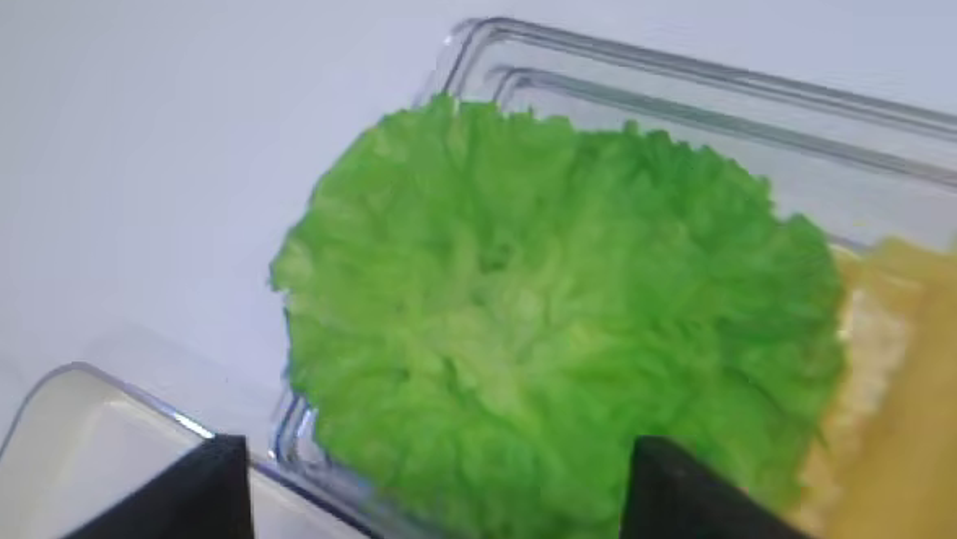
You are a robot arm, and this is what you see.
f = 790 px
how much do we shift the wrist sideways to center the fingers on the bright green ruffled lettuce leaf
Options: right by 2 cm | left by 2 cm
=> right by 2 cm
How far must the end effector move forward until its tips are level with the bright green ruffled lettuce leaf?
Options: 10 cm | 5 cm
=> 10 cm
